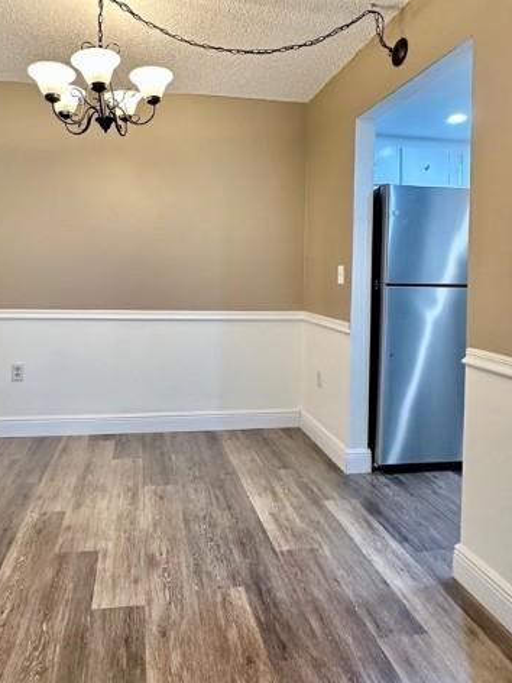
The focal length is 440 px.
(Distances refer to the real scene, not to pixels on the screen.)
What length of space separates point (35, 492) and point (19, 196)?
6.38 feet

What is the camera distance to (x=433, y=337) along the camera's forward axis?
2.87 m

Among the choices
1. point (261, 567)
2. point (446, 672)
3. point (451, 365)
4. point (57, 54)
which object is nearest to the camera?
point (446, 672)

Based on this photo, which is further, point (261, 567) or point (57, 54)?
point (57, 54)

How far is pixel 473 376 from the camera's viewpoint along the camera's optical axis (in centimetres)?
185

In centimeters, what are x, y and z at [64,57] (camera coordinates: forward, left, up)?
(234, 116, 173)

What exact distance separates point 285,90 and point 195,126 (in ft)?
2.26

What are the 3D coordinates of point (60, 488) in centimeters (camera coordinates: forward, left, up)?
(244, 108, -78)

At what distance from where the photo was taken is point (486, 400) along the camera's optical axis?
5.87 ft

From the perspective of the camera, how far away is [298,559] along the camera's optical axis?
6.62 feet

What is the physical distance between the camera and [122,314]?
3.15 meters

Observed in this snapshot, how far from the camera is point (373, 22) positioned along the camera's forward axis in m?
2.16

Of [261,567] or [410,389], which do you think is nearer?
[261,567]

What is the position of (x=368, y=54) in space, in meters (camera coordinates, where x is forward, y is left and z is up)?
(2.36, -0.62, 1.62)

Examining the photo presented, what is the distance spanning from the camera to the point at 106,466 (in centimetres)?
272

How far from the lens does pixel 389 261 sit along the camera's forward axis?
2.73m

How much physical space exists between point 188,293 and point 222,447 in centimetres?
111

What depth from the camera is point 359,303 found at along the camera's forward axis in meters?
2.75

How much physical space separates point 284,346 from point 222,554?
1.76 meters

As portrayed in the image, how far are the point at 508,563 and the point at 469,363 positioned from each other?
0.67 metres

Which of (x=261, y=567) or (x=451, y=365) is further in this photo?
(x=451, y=365)

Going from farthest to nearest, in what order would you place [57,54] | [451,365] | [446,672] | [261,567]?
[451,365]
[57,54]
[261,567]
[446,672]

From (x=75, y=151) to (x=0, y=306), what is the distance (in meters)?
1.23
